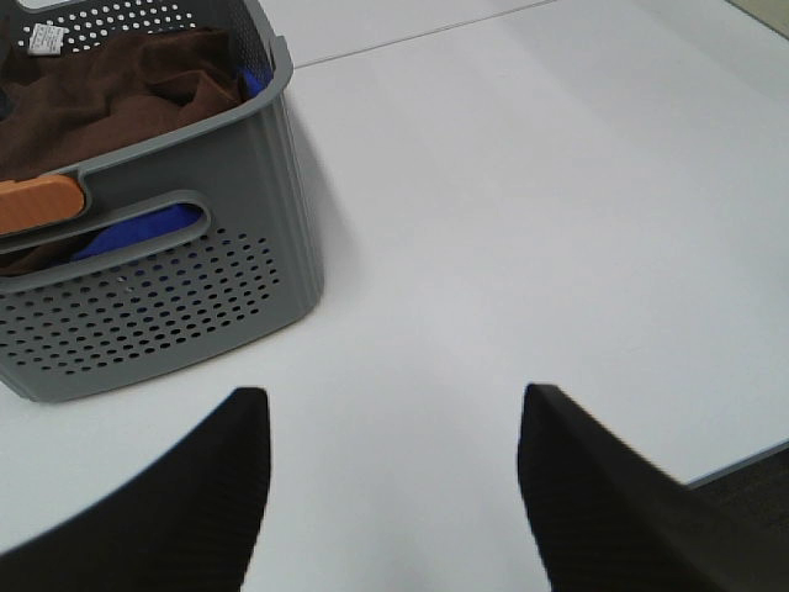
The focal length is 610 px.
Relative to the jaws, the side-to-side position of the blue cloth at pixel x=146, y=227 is 134mm to the left.
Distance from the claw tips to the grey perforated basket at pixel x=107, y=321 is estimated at 304mm.
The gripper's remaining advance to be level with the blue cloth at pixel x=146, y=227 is 228mm.
